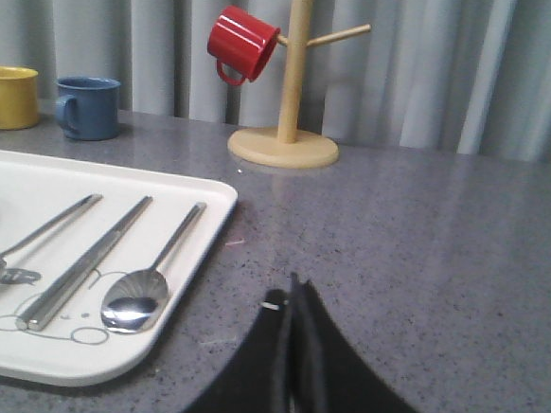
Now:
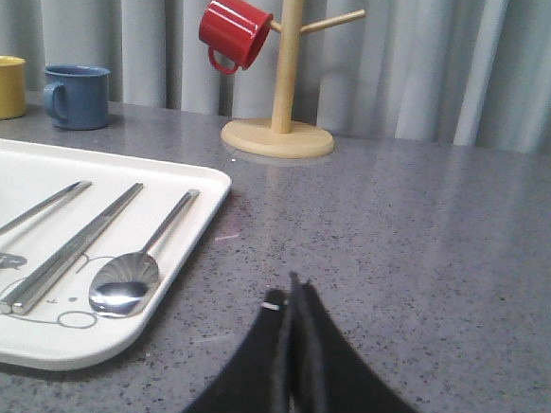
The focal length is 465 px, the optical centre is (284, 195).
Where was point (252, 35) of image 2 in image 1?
[259, 49]
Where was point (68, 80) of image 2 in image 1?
[80, 92]
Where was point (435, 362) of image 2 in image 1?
[432, 378]
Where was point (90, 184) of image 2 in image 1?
[101, 197]
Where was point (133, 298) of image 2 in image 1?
[142, 314]
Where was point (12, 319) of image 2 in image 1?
[28, 335]
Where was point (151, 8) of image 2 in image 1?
[160, 19]
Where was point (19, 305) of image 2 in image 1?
[35, 322]
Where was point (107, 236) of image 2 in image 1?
[118, 250]
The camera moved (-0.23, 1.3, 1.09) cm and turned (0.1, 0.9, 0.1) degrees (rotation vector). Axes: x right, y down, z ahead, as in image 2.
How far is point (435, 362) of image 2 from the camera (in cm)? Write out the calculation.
In image 1: (432, 378)
Lens distortion: small
With the camera's turn undone = (432, 378) rotated by (-0.1, -0.9, -0.1) degrees = (424, 378)
Shift in y = 378 - 362 = 16 px
Pixels from centre = 378 - 195 = 183 px
Depth = (focal length × move down - pixels from centre × move ahead) / shift = (465 × 1.3 - 183 × 1.09) / 16 = (604.5 - 199.47) / 16 = 405.03 / 16 = 25.3 cm
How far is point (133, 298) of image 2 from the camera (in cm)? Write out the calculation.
In image 1: (142, 314)
Lens distortion: small
With the camera's turn undone = (142, 314) rotated by (-0.1, -0.9, -0.1) degrees = (134, 316)
Shift in y = 316 - 298 = 18 px
Pixels from centre = 316 - 195 = 121 px
Depth = (focal length × move down - pixels from centre × move ahead) / shift = (465 × 1.3 - 121 × 1.09) / 18 = (604.5 - 131.89) / 18 = 472.61 / 18 = 26.3 cm
